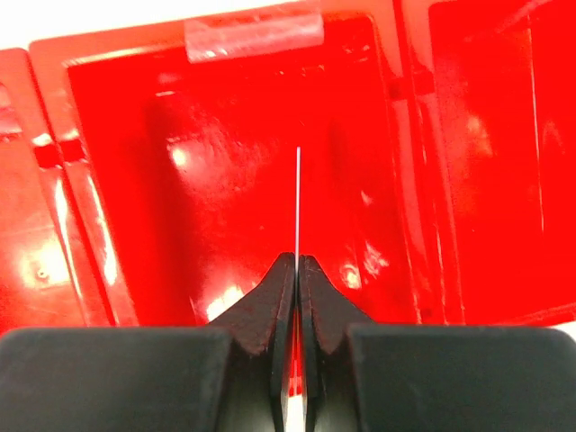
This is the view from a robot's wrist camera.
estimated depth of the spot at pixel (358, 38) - 14 cm.
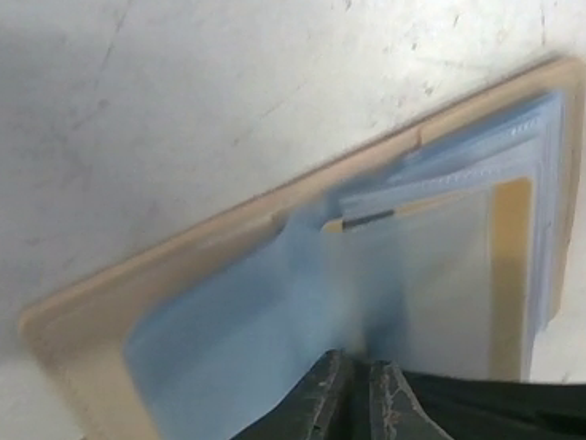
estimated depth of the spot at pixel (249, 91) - 15 cm.
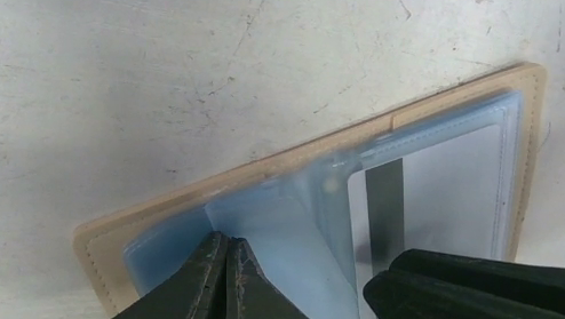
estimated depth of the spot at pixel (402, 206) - 18 cm.
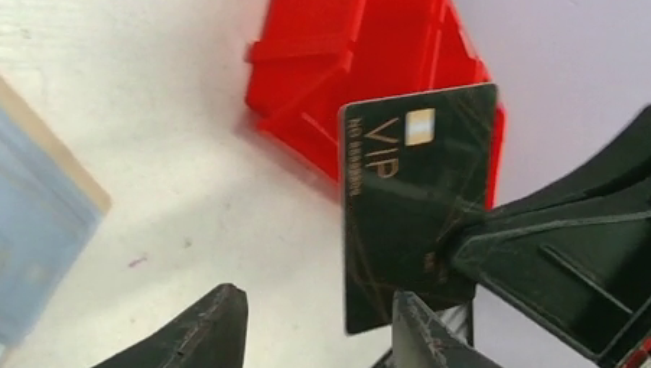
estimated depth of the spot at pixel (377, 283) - 22 cm.
